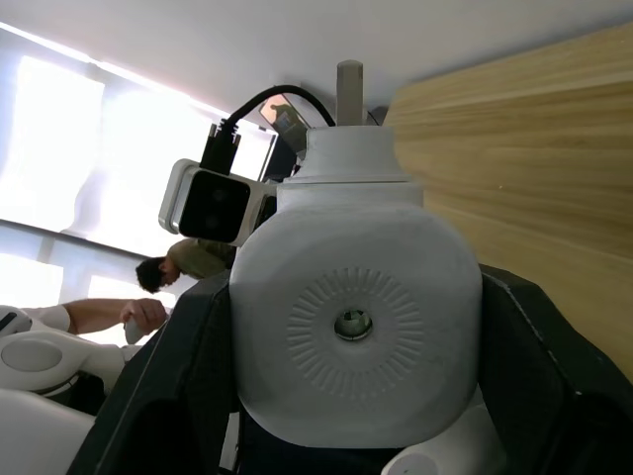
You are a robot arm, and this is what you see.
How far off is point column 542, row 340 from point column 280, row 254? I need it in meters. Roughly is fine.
around 0.05 meters
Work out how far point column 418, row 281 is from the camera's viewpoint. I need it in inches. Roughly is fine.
around 3 inches
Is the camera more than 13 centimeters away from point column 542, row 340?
no
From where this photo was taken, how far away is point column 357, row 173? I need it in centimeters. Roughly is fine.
around 9 centimeters
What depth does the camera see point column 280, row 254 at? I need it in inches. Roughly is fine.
around 3 inches
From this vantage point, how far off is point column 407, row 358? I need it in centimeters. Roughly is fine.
around 8 centimeters
